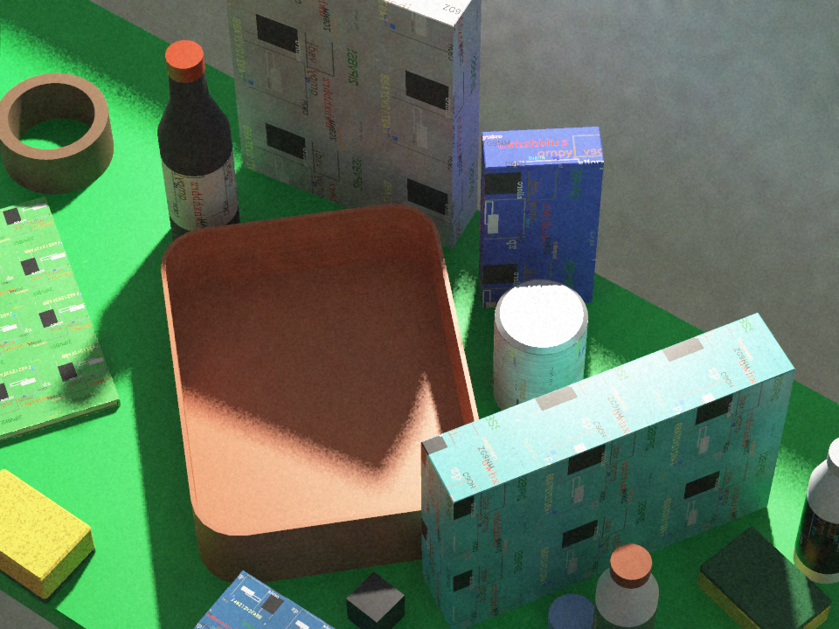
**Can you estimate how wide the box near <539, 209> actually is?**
0.10 m

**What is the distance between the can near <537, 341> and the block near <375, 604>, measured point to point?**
0.24 m

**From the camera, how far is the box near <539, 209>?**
1.98 m

